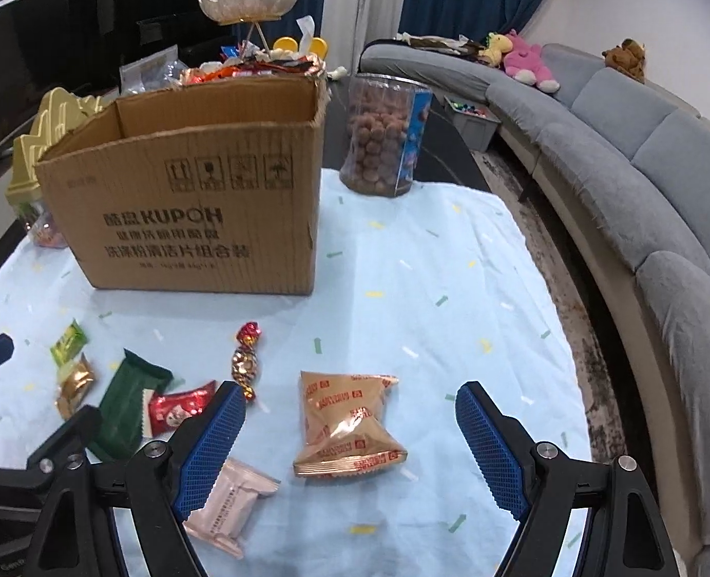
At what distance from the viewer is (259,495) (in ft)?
0.53

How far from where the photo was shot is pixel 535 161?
3.515 feet

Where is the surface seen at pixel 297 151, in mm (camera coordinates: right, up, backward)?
(-32, 77, -164)

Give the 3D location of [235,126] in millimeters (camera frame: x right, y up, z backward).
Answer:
(-65, 89, -149)

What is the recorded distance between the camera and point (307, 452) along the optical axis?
0.16m

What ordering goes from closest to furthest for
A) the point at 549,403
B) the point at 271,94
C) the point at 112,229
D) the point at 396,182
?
the point at 112,229
the point at 549,403
the point at 271,94
the point at 396,182

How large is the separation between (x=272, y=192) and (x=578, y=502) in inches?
8.14

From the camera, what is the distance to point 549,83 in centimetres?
145.6

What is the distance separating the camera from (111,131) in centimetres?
23.1

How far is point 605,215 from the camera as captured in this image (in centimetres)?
64.0

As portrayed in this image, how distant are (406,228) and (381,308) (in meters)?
0.12

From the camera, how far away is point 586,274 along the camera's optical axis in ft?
3.17

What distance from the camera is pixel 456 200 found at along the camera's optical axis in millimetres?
386

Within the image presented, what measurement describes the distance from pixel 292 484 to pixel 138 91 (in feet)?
2.07

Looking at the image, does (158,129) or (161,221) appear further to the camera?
(158,129)

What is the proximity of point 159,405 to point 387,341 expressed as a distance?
0.18 metres

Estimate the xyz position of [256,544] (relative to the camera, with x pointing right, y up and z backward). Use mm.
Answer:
(-60, -156, -139)

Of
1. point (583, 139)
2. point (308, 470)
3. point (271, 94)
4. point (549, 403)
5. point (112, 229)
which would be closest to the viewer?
point (308, 470)

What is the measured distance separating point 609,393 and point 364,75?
0.97 m

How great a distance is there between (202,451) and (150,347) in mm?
191

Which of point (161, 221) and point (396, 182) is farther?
point (396, 182)

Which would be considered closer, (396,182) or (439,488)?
(439,488)

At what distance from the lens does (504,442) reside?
0.07 m
